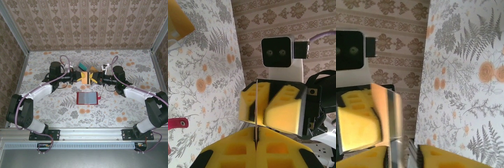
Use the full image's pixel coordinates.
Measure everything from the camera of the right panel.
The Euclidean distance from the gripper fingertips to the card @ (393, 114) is 0.02 metres.
